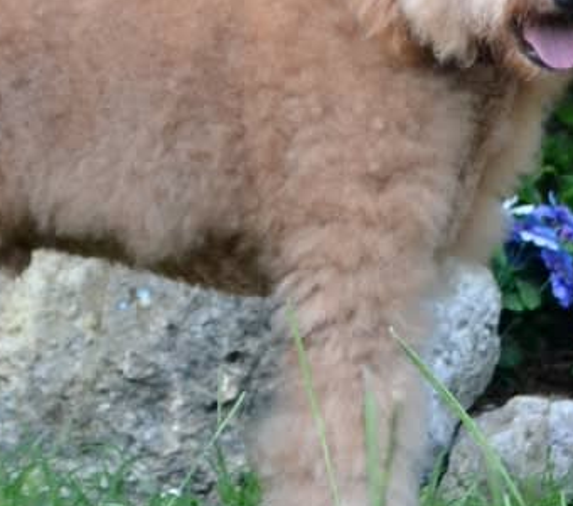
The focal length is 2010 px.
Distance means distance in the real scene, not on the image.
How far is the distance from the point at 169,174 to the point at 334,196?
315 millimetres

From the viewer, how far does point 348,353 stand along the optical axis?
12.5ft

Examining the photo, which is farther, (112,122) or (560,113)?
(560,113)

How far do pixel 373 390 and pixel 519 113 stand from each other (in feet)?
2.05

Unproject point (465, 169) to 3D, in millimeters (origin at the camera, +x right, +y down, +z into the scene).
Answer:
(346, -162, 3912)

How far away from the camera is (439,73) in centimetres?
382

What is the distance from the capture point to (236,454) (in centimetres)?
488

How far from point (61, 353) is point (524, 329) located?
59.4 inches

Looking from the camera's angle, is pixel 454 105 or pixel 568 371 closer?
pixel 454 105

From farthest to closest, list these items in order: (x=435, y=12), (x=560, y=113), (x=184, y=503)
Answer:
(x=560, y=113) > (x=184, y=503) > (x=435, y=12)

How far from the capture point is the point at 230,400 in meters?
4.89

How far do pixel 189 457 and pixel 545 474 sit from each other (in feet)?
2.77

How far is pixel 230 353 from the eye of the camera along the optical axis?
4906 mm

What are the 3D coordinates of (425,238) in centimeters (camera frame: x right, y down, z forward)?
(26, -3, 382)

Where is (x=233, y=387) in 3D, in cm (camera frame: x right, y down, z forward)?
(-13, 32, 490)

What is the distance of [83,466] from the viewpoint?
4.78 metres

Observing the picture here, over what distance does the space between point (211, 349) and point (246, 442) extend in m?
0.25

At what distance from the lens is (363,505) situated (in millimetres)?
3828

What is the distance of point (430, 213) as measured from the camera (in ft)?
12.5

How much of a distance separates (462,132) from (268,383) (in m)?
1.25

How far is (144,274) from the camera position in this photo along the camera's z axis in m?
4.89

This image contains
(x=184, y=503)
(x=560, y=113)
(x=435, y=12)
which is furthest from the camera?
(x=560, y=113)
